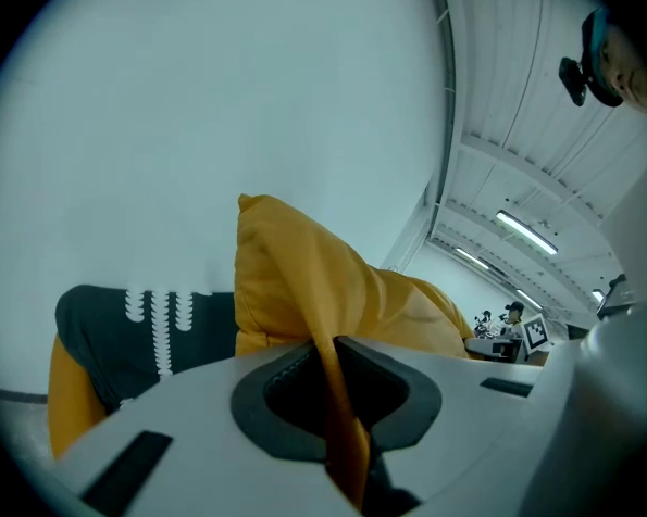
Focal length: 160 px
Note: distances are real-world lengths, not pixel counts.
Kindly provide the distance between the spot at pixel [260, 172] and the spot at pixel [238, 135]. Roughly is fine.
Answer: 4 inches.
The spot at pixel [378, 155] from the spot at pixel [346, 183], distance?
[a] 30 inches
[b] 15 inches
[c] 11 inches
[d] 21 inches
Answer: c
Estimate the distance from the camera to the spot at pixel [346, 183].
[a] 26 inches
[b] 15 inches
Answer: a
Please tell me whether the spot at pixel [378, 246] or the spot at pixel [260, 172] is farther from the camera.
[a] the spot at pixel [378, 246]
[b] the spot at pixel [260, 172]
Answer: a
